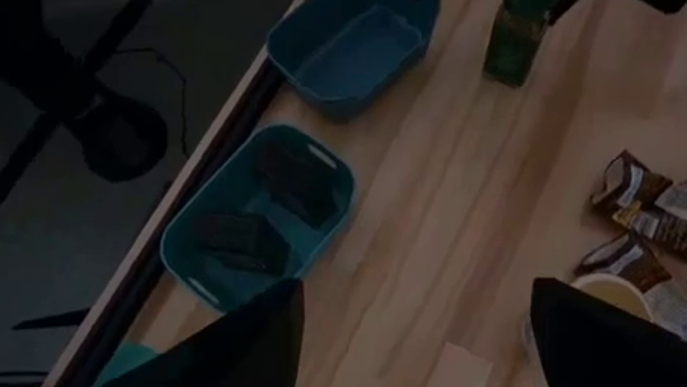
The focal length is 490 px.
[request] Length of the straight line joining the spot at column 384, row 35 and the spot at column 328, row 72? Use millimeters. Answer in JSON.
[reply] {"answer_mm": 71}
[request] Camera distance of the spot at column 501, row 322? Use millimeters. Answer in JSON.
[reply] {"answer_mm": 398}
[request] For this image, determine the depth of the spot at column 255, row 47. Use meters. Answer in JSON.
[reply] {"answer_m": 1.567}
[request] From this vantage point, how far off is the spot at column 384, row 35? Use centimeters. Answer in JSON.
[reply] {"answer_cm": 51.3}
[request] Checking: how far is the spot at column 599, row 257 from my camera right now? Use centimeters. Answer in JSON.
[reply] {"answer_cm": 38.4}
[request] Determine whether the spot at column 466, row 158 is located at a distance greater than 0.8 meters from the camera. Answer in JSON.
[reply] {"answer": false}
